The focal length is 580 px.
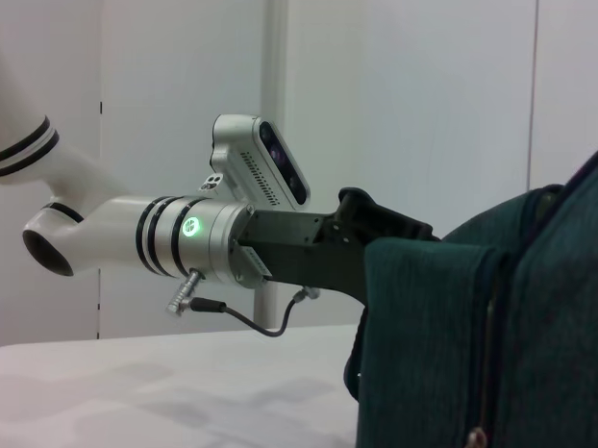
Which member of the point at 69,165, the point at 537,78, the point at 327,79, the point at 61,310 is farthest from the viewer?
the point at 61,310

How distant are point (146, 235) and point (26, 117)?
11.8cm

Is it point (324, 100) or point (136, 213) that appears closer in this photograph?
point (136, 213)

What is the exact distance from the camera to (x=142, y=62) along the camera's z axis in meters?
1.251

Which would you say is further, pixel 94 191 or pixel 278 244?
pixel 94 191

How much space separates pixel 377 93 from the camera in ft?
3.020

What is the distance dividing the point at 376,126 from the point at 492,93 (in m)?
0.247

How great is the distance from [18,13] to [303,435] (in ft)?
3.543

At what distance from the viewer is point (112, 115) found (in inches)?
49.34

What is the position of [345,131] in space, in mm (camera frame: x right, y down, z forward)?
(81, -162, 1012)

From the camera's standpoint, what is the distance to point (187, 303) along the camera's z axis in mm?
372

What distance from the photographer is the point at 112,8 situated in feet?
4.012

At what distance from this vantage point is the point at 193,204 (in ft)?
1.292

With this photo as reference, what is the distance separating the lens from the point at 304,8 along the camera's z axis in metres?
1.143

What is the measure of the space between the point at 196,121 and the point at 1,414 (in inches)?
35.89

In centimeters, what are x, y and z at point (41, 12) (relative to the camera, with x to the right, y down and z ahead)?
(-51.9, -42.9, 119.1)

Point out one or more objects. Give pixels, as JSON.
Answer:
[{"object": "bag", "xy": [508, 336]}]

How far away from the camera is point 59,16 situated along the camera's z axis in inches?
47.31
